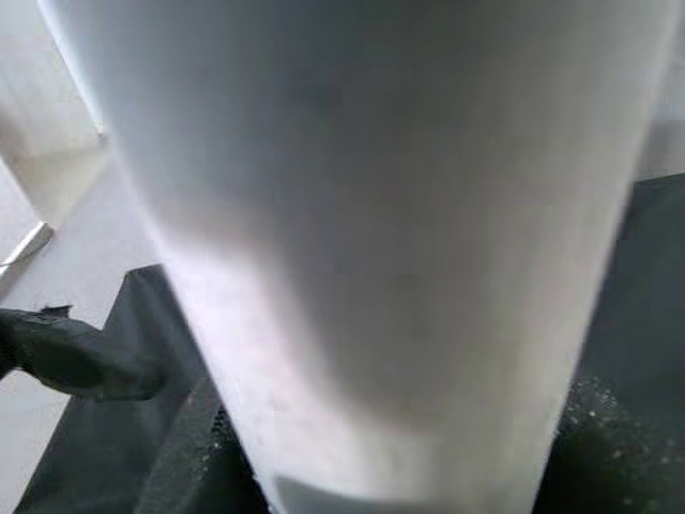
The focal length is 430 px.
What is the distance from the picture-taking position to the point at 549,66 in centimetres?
3.8

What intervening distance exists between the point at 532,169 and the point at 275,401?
42 mm

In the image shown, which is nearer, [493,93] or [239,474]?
[493,93]

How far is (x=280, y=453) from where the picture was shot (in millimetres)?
62

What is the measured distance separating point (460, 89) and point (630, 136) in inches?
0.82

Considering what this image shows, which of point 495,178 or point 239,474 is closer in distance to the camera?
point 495,178

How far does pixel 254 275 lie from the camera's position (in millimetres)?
48

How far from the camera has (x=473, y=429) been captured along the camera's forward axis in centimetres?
5.7

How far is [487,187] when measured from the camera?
0.042m

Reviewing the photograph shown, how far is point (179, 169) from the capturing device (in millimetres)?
44

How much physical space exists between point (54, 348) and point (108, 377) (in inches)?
0.89

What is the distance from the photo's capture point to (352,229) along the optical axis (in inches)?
1.72

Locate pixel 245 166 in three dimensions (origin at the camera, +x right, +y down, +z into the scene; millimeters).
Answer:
(-10, -8, 42)

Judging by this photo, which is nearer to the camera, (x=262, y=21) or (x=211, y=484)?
(x=262, y=21)

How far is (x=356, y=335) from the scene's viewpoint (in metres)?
0.050

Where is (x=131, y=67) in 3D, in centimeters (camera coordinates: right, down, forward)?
(-2.0, -1.7, 4.0)

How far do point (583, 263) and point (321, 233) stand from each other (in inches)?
1.23

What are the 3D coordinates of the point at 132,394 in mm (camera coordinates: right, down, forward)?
(-75, 50, 152)

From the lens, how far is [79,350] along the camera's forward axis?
15.0 centimetres

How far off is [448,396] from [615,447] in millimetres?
29
